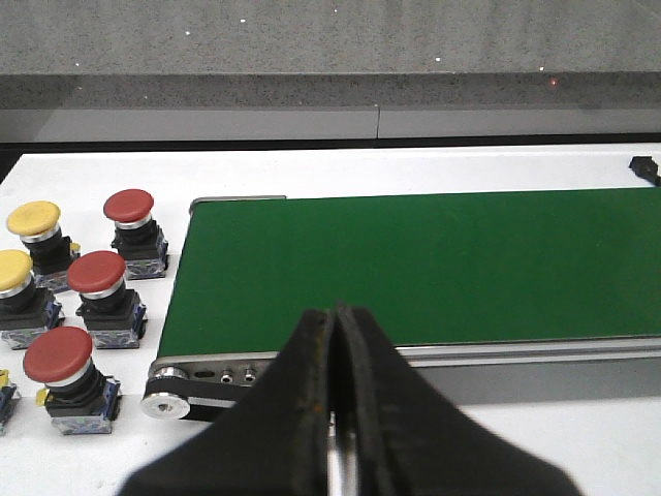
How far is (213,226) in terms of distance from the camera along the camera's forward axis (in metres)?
0.394

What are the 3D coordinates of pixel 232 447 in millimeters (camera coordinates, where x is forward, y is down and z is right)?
(64, 28, -12)

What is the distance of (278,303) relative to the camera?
337 millimetres

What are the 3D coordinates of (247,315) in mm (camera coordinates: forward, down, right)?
(329, 59, -55)

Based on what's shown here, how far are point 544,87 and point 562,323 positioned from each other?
323mm

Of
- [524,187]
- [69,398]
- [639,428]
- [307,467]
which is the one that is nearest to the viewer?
[307,467]

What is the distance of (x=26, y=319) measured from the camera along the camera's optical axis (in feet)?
1.215

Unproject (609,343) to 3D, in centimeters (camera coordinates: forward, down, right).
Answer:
(31.9, 7.4, 17.4)

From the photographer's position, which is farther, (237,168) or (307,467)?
(237,168)

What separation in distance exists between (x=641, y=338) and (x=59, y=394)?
0.361 m

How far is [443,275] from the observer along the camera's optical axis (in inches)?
14.02

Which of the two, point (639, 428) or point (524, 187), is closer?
point (639, 428)

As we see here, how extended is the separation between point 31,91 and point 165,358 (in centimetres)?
39.7

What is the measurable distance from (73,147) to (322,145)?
29.2 cm

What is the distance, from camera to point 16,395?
36.2 centimetres

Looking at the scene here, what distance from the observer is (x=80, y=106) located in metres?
0.563

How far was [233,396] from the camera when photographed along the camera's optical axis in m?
0.296

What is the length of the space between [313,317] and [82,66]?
0.539 meters

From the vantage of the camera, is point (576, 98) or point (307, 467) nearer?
point (307, 467)

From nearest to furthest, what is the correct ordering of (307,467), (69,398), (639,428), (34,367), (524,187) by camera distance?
1. (307,467)
2. (34,367)
3. (69,398)
4. (639,428)
5. (524,187)

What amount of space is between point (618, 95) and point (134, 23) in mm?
578

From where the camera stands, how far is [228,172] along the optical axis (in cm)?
56.7

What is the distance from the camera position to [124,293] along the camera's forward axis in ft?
1.227
